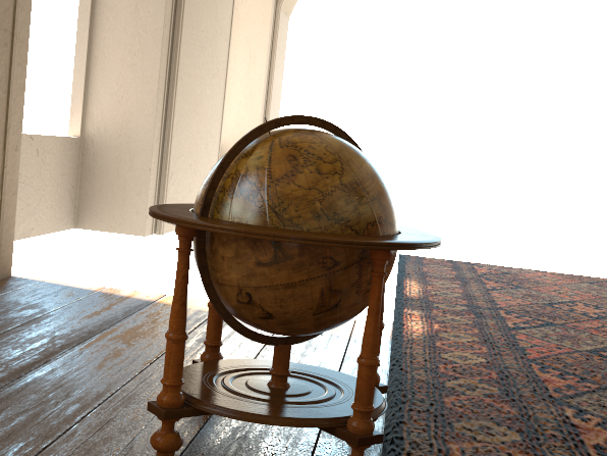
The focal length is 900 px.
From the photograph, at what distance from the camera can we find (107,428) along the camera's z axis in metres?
3.95

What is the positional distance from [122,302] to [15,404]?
272cm

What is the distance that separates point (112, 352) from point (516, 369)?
2576 mm

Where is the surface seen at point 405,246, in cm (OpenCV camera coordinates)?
(40, 7, 352)

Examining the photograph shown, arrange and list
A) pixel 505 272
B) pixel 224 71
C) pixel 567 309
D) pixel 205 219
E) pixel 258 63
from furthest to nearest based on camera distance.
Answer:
pixel 258 63 > pixel 224 71 > pixel 505 272 > pixel 567 309 > pixel 205 219

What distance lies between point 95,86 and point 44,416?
778 cm

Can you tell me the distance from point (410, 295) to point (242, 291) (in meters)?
5.12

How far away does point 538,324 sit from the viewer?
768 centimetres

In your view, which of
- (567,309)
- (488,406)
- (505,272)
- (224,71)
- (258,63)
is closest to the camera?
(488,406)

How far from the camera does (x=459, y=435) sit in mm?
4302

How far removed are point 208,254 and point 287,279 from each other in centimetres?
37

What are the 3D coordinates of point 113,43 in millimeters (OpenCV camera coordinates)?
(-2334, -2265, 11137)

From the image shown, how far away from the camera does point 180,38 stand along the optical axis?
37.8 feet

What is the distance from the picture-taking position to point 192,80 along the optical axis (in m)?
12.4

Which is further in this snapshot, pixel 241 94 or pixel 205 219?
pixel 241 94

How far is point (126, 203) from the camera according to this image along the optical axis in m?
11.3

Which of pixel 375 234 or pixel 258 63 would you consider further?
pixel 258 63

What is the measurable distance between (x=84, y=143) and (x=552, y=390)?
7510mm

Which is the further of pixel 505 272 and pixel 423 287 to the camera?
pixel 505 272

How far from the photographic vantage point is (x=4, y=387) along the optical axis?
438cm

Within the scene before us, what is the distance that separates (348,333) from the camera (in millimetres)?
6595

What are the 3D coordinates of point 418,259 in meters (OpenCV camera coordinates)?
(1.50, 0.41, 11.79)

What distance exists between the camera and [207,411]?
11.9ft
